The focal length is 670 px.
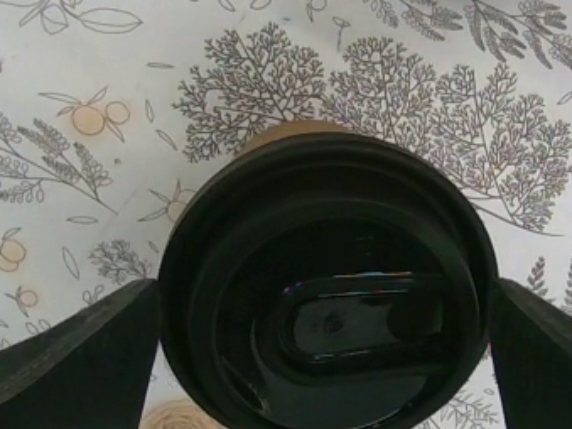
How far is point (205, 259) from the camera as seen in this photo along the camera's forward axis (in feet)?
0.50

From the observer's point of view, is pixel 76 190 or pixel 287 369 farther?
pixel 76 190

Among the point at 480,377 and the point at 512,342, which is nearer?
the point at 512,342

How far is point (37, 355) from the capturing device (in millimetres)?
101

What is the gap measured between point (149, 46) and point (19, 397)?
0.17 metres

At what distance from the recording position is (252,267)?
153 mm

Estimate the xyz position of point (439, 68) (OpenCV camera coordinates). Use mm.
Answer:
(57, -54, 243)

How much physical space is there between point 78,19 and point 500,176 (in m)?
0.17

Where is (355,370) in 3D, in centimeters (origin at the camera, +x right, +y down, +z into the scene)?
(1.7, 3.8, 16.1)

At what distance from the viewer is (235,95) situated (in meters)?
0.24

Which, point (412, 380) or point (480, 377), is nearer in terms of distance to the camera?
point (412, 380)

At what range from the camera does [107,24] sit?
233mm

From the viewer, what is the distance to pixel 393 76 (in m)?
0.24

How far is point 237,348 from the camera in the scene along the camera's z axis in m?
0.16

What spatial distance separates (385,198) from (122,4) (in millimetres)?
131

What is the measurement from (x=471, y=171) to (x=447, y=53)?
4.7cm

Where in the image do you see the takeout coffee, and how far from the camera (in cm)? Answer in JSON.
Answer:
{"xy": [324, 311], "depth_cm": 15.6}

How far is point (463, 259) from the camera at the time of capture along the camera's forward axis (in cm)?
15.9
